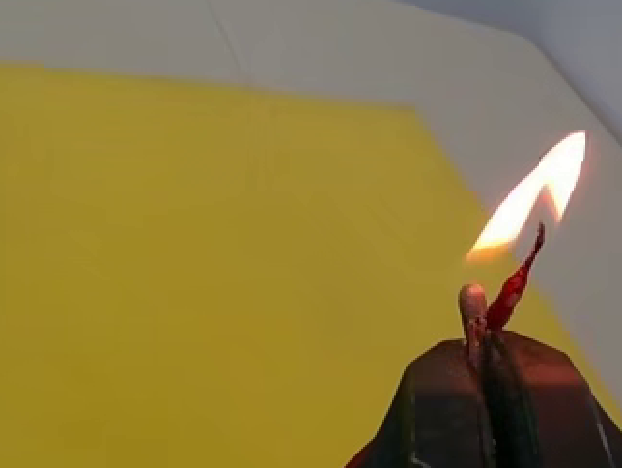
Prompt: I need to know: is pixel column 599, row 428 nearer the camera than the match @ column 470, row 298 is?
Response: yes

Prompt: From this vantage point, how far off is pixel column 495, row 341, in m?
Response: 0.088 m

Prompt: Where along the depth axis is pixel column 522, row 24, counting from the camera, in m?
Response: 0.835 m

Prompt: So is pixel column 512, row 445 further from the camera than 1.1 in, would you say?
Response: yes

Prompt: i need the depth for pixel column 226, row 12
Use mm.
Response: 542 mm

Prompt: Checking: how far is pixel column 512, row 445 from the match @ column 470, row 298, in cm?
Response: 3.8 cm

